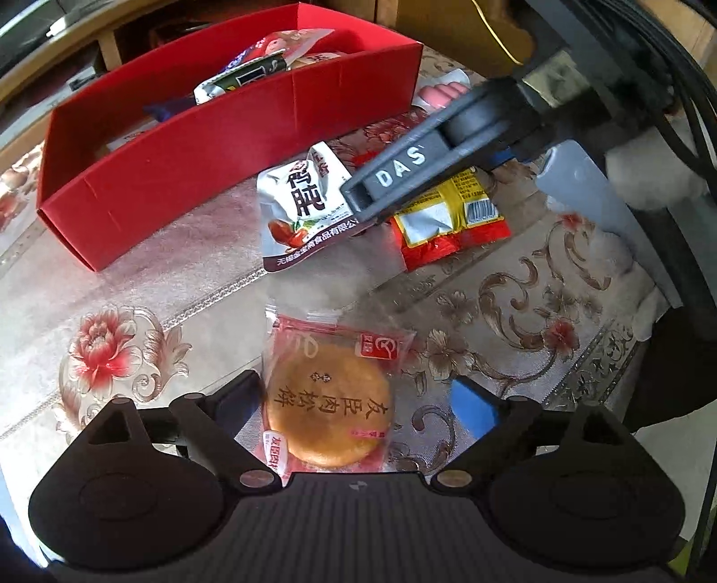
So how far is point (533, 174) from point (81, 346)? Report lengths in centimetres. Number only.
35.2
Find the distance between the floral tablecloth at (515, 314) and the camera. Report lengths in centimetres. Number only.
18.2
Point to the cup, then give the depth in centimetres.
not in this picture
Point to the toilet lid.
not in frame
distance from camera to point (407, 257)? Report lengths in centimetres. Number only.
18.8
Find a round pastry and give the pixel.
(329, 403)
